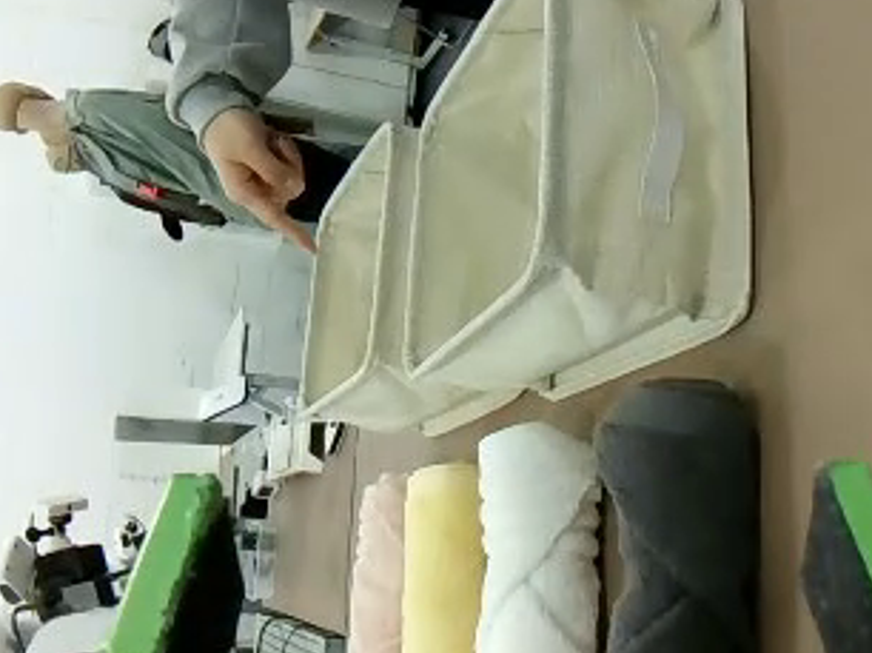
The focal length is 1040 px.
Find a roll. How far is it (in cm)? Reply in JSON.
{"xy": [542, 491], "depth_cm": 64.1}
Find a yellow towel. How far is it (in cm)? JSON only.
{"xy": [445, 563], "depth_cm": 79.5}
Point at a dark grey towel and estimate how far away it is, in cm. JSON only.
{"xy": [682, 446], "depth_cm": 50.7}
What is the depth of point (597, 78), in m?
0.563
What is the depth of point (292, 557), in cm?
253.1
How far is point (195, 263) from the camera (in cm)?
584.9
